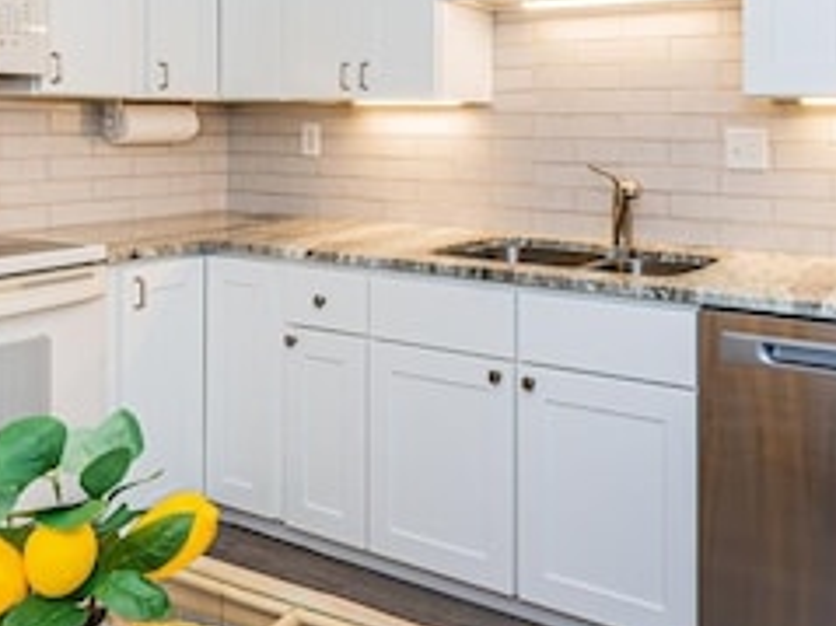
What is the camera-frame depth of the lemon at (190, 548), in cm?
93.7
